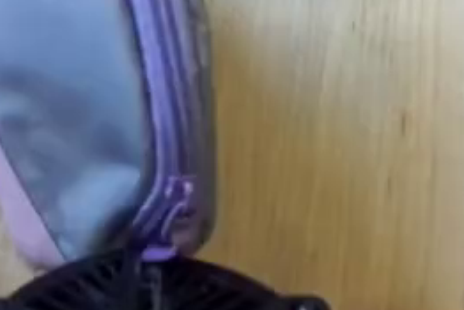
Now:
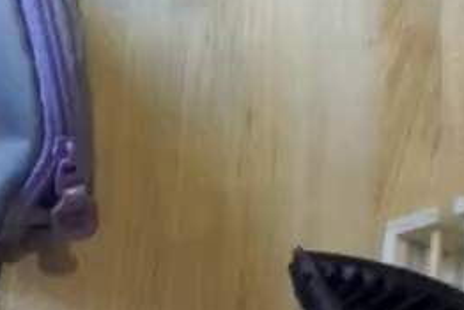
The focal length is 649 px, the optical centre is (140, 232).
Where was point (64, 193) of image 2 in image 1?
[175, 240]
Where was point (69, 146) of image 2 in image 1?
[188, 187]
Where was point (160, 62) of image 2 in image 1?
[294, 56]
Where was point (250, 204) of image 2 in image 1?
[403, 230]
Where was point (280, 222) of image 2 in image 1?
[440, 256]
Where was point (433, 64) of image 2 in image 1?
out of view
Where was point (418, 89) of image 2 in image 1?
out of view
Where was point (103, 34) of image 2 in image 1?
[227, 24]
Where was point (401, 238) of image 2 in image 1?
out of view
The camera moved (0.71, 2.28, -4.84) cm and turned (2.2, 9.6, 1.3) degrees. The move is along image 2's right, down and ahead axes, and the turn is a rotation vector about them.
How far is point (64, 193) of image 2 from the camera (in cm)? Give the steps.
In image 1: (175, 240)
Lens distortion: small
Without the rotation = (175, 240) rotated by (-2.2, -9.6, -1.3) degrees = (66, 266)
Shift in y = 266 - 193 = 73 px
Pixels from centre = 266 - 232 = 34 px
Depth = (focal length · move down - pixels from centre · move ahead) / shift = (649 · 2.28 - 34 · (-4.84)) / 73 = (1479.72 - (-164.56)) / 73 = 1644.28 / 73 = 22.5 cm
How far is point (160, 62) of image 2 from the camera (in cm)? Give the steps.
In image 1: (294, 56)
Lens distortion: small
Without the rotation = (294, 56) rotated by (-2.2, -9.6, -1.3) degrees = (178, 84)
Shift in y = 84 - 62 = 22 px
Pixels from centre = 84 - 232 = -148 px
Depth = (focal length · move down - pixels from centre · move ahead) / shift = (649 · 2.28 - (-148) · (-4.84)) / 22 = (1479.72 - 716.32) / 22 = 763.4 / 22 = 34.7 cm
